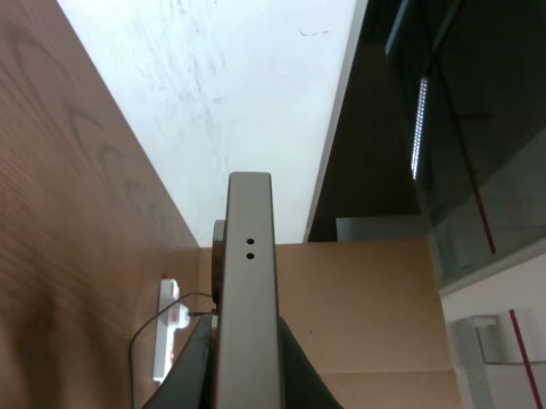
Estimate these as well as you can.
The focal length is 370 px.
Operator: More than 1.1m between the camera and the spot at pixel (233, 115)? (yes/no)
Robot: no
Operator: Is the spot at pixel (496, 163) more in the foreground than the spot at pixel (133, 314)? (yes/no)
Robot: no
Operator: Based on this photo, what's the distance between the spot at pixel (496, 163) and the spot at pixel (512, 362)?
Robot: about 1.544m
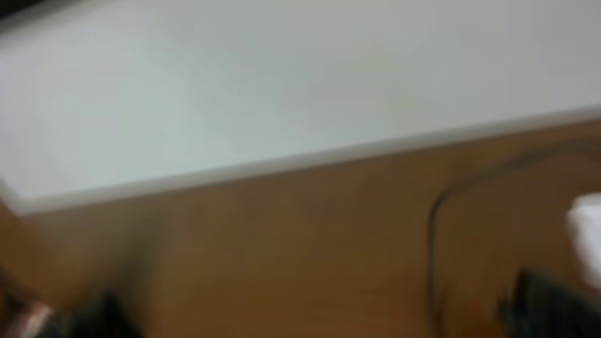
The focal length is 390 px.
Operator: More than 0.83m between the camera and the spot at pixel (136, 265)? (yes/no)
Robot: no
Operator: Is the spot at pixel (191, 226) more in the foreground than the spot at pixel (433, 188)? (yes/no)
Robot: no
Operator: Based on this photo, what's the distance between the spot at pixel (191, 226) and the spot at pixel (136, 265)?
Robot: about 0.102m
